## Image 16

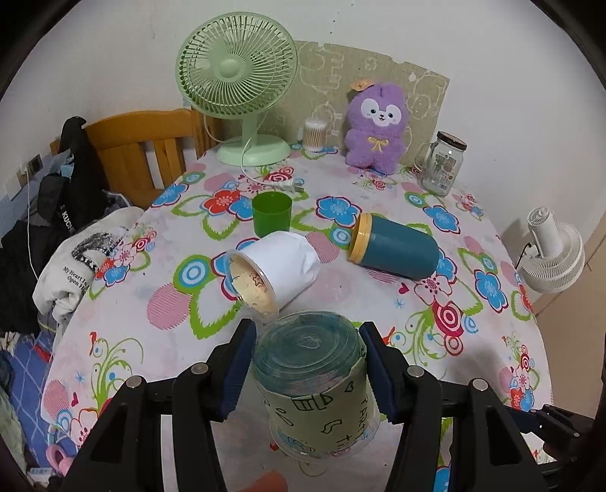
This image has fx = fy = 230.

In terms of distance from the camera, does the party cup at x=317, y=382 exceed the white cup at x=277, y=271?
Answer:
No.
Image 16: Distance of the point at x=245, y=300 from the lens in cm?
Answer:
Close to 23.7 centimeters.
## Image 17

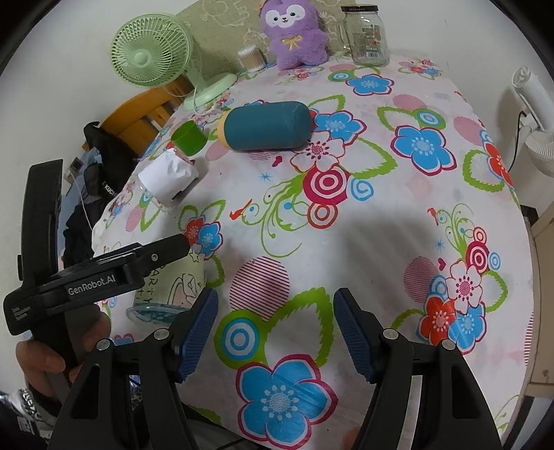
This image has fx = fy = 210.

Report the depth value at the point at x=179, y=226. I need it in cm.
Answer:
I'd say 26.2 centimeters.
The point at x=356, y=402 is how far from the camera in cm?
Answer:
I'd estimate 11.5 centimeters.
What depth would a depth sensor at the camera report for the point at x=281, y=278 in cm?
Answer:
Close to 18.2 centimeters.
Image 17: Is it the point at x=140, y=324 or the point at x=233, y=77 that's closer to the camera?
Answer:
The point at x=140, y=324, I think.
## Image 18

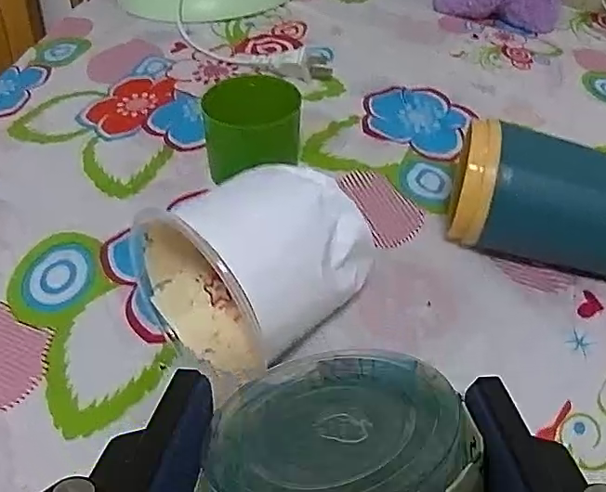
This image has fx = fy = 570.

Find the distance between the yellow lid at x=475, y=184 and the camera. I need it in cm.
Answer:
Maybe 24.2 centimeters.
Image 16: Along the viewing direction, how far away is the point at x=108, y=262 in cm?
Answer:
Depth: 24.8 centimeters.
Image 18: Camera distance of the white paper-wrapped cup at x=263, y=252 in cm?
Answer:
18.8 centimeters from the camera.
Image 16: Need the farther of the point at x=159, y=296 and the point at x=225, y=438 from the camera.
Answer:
The point at x=159, y=296 is further away.
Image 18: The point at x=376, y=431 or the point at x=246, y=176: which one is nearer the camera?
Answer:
Looks like the point at x=376, y=431.
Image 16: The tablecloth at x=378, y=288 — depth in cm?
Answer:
26.9 centimeters.
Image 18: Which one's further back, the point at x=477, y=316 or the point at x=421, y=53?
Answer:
The point at x=421, y=53.
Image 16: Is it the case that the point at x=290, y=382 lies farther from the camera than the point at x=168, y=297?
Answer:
No.
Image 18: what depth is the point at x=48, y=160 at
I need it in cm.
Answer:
Somewhere near 32.1 centimeters.
